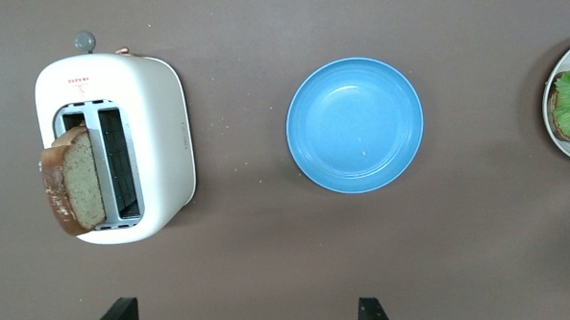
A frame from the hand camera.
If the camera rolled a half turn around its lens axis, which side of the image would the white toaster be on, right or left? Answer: right
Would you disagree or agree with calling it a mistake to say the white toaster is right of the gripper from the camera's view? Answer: agree
